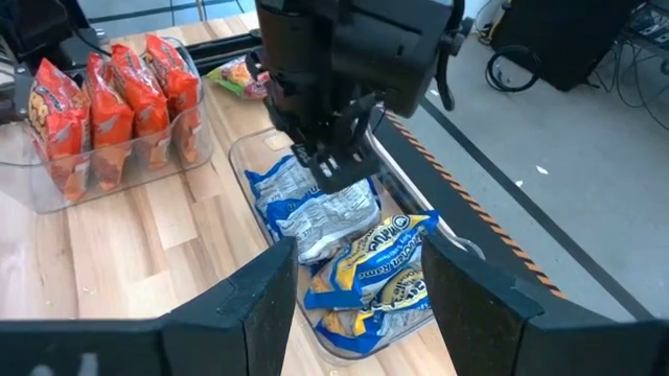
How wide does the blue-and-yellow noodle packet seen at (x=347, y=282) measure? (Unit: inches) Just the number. 2.0
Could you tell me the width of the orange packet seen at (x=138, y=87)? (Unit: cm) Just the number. 4.1
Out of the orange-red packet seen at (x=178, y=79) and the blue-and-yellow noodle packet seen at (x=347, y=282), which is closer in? blue-and-yellow noodle packet
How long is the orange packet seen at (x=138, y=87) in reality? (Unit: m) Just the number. 0.170
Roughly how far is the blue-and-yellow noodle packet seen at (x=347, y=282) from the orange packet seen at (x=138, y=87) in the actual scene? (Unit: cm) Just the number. 34.2
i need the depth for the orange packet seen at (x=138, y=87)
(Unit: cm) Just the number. 41.2
